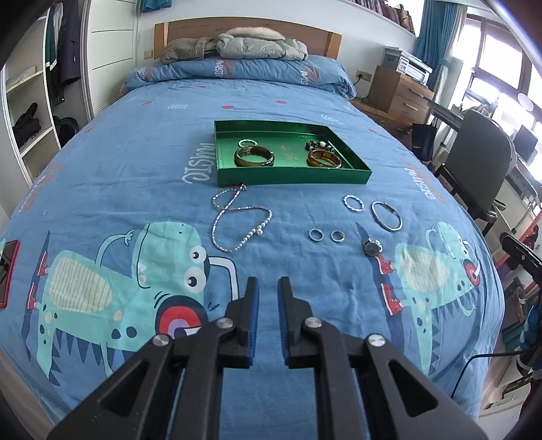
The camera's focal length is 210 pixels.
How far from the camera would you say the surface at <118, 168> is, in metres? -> Its depth is about 0.338 metres.
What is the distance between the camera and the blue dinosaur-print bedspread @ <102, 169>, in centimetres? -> That's 33.3 centimetres.
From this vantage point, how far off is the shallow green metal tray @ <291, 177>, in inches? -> 13.5 inches, roughly.
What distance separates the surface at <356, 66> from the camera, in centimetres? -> Estimated at 139.0 centimetres.
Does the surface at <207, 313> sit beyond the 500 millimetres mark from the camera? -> no
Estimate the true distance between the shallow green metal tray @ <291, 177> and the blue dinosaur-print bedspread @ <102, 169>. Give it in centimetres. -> It's about 40.5 centimetres.
